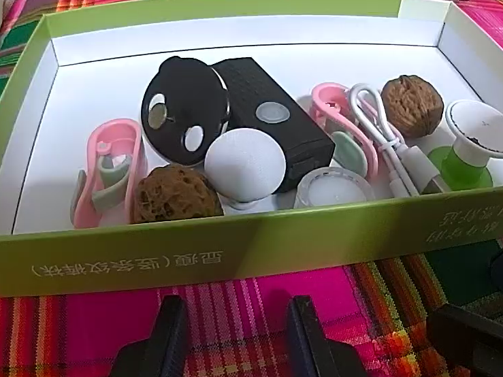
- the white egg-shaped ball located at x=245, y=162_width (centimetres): 2.7
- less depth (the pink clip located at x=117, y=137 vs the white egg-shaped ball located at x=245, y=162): white egg-shaped ball
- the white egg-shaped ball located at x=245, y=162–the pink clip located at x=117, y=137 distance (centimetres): 5.6
